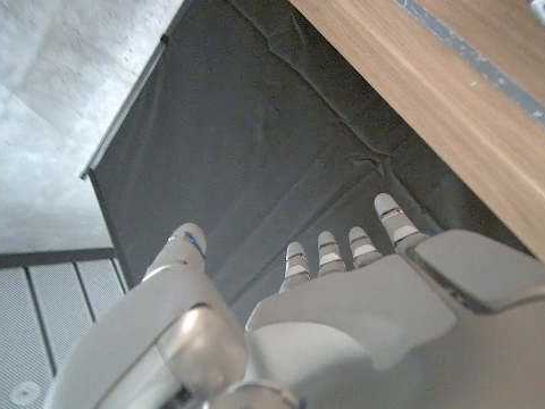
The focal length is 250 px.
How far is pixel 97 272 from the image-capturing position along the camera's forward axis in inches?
54.87

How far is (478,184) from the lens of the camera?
36.1 centimetres

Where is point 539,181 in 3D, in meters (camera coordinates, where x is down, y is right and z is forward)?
(-0.021, 0.269, 0.232)

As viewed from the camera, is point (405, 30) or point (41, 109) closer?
point (405, 30)

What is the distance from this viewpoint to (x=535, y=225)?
0.294m

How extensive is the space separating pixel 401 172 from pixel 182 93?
2.161 ft

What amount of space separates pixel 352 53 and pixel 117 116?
2.840 ft

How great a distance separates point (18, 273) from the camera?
119.0 centimetres

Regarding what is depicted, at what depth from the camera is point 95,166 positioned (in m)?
1.000

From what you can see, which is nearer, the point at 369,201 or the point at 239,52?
the point at 369,201

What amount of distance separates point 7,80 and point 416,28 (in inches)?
42.41

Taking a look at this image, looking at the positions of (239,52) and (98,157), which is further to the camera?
(98,157)

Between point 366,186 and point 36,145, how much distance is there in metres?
1.131

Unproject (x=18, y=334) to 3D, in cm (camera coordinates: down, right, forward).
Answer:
(47.0, -98.6, 106.9)

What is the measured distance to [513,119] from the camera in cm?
21.2

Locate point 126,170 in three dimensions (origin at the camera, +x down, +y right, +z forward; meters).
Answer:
(-0.102, -0.483, 0.895)

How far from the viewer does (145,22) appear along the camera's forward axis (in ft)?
2.890

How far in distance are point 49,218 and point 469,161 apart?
1.532 metres

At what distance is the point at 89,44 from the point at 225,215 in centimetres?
68.3

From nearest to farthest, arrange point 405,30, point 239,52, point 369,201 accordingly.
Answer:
point 405,30 → point 369,201 → point 239,52

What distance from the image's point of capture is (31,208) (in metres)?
1.124

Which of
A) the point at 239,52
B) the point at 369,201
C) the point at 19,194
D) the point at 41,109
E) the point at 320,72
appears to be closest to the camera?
the point at 369,201

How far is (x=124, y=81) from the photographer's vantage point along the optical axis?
0.974 meters
